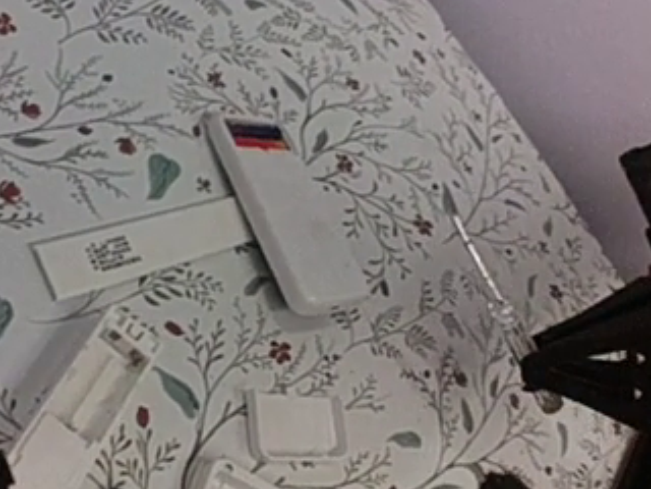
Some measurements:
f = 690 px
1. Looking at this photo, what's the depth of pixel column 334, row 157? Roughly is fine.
19 inches
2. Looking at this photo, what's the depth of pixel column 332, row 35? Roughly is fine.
22 inches
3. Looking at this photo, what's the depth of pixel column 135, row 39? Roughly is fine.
16 inches
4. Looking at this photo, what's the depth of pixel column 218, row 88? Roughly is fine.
17 inches
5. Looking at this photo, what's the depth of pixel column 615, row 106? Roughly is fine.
27 inches
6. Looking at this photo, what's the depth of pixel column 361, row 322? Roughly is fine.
16 inches
